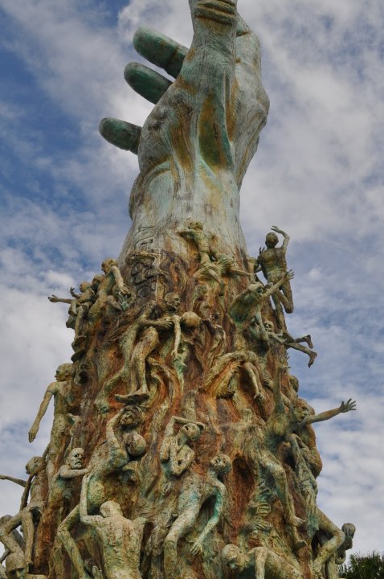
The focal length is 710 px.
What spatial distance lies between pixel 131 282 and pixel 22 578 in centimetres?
441

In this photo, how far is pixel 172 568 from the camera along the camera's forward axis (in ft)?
23.3

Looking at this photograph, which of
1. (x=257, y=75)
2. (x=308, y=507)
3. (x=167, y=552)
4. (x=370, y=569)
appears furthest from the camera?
(x=370, y=569)

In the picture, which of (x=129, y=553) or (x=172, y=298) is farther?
(x=172, y=298)

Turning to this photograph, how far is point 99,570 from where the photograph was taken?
7.10 meters

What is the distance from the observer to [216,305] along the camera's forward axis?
10111 millimetres

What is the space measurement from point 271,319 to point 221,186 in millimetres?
2548

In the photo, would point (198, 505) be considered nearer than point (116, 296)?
Yes

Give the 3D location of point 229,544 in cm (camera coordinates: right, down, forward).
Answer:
(39, 264, 734)

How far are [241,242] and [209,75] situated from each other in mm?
2836

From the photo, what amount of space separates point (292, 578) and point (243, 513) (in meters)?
0.92

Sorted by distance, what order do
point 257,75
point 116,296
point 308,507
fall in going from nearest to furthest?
point 308,507
point 116,296
point 257,75

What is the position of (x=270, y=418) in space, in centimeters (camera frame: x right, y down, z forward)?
(97, 159, 875)

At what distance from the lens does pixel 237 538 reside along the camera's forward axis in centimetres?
770

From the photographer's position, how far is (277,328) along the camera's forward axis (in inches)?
434

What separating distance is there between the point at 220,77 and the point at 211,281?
12.2 feet

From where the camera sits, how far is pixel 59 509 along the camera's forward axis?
839 centimetres

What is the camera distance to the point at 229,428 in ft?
27.9

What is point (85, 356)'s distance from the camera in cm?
1019

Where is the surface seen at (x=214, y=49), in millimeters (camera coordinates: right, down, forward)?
(362, -3932, 11615)

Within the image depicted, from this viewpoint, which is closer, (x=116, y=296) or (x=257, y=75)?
(x=116, y=296)

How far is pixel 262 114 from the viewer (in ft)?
44.8

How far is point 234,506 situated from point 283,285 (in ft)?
14.7
